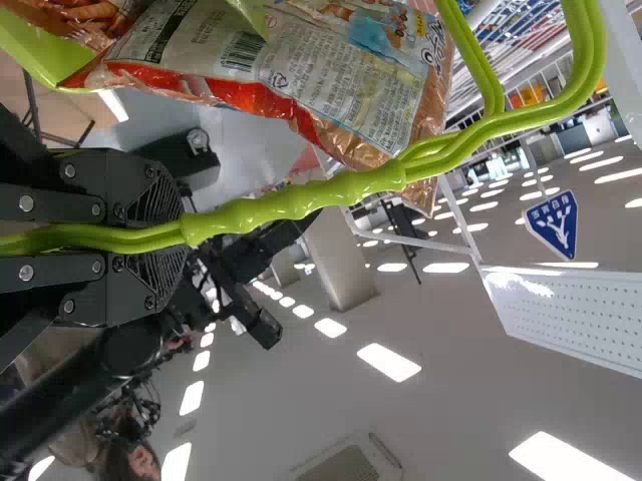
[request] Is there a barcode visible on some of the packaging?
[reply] Yes, there is a barcode on the back of a package.
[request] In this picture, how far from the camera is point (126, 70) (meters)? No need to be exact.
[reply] 0.24 m.
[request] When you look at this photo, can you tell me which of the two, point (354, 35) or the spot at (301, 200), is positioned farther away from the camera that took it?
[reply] Point (354, 35).
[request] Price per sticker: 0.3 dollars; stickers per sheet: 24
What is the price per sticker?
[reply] 0.3 dollars
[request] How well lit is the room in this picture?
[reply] The room is brightly lit by many white ceiling lights.
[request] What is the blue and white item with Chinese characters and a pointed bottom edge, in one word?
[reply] Sign
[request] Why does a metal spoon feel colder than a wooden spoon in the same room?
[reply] Metal conducts heat away from your hand faster than wood does.
